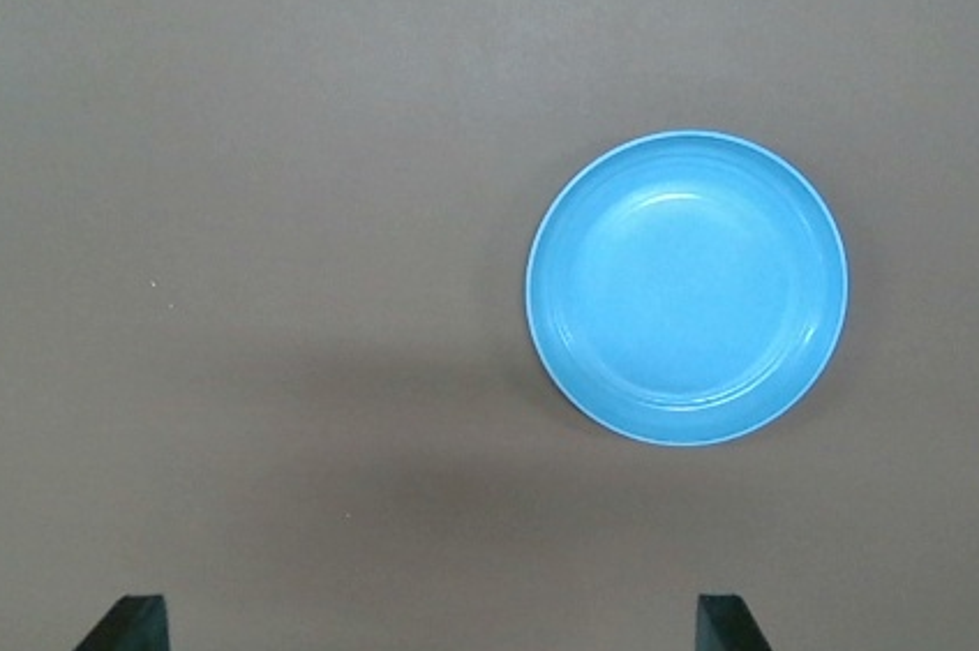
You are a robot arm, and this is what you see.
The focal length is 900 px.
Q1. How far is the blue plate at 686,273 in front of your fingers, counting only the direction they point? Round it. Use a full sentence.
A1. The approach-axis offset between the TCP and the blue plate at 686,273 is 40 centimetres.

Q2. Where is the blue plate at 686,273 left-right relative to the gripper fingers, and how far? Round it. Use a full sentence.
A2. To be in line with the blue plate at 686,273, the fingertips should slide 13 centimetres right.

